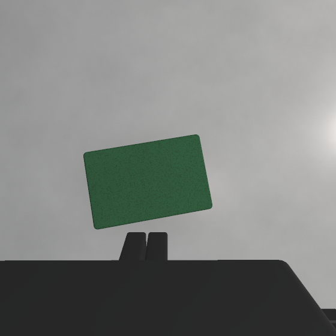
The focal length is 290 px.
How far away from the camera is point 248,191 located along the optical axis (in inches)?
11.07

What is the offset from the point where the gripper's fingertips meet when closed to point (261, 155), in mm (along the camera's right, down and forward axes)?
(103, -51, 152)

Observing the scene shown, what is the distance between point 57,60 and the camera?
28.5 cm

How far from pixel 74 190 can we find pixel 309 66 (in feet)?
0.885

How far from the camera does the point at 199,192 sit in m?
0.249

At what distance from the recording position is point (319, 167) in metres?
0.288

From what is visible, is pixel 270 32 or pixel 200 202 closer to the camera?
pixel 200 202

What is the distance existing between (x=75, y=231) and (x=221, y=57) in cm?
22.5

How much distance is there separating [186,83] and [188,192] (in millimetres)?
114

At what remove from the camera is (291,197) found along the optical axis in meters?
0.283

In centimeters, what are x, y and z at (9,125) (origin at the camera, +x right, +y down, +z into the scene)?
(-15.2, -4.1, 27.5)

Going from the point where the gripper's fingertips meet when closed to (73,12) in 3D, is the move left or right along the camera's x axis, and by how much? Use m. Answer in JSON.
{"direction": "left", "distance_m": 0.087}

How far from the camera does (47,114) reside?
0.279m

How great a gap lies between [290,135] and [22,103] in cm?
26.6

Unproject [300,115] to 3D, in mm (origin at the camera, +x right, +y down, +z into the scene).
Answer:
(135, -53, 293)

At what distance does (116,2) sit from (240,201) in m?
0.238

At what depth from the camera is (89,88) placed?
28.4cm

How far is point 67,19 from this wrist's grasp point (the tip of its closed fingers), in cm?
26.1

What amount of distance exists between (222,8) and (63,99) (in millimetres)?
189

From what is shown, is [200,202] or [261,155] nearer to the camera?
[200,202]

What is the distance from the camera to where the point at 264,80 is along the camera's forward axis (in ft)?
0.968

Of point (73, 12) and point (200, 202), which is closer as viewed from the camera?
point (200, 202)

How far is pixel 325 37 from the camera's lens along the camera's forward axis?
0.304m

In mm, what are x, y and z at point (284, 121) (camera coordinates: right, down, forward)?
(118, -48, 291)
